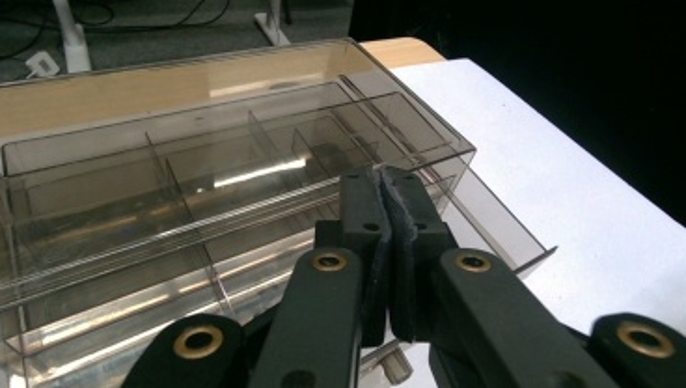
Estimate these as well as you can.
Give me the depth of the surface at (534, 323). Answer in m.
Estimated at 0.060 m.
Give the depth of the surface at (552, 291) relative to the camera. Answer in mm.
I'd estimate 301 mm.
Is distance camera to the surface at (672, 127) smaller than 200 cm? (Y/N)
Y
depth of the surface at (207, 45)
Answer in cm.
Depth: 162.7 cm.
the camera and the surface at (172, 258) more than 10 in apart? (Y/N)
N
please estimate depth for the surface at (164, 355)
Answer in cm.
About 5.9 cm.
